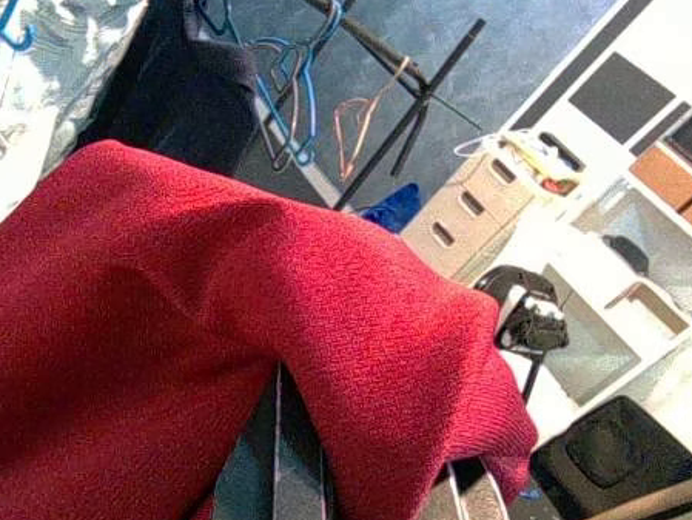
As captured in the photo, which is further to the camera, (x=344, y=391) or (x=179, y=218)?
(x=179, y=218)

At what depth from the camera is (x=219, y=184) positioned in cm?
11.6

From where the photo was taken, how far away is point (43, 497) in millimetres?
101

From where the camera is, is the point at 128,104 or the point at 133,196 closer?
the point at 133,196

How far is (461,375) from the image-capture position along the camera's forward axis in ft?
0.242

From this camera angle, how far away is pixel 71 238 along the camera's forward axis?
12.0cm

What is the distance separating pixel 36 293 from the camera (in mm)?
115

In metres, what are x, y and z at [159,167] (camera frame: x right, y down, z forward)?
(-0.038, -0.019, 0.125)

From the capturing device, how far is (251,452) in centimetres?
7.2

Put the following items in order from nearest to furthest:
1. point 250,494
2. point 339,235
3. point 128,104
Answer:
1. point 250,494
2. point 339,235
3. point 128,104

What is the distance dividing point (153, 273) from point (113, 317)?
0.013 metres

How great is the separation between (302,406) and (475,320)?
0.081 ft

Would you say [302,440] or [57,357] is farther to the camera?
[57,357]

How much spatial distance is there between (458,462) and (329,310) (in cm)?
2.4

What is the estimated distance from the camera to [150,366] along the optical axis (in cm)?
10.9

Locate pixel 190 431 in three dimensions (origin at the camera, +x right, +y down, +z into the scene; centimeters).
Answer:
(-2.5, 2.7, 9.6)

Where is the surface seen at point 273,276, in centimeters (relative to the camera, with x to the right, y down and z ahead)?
(-1.0, 0.2, 8.6)

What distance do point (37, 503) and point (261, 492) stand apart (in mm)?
55

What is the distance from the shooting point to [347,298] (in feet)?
0.267

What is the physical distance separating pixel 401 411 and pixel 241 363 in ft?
0.113

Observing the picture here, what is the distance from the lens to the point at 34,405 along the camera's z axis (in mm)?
115

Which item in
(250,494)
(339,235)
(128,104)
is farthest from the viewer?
(128,104)

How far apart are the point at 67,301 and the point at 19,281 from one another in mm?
18
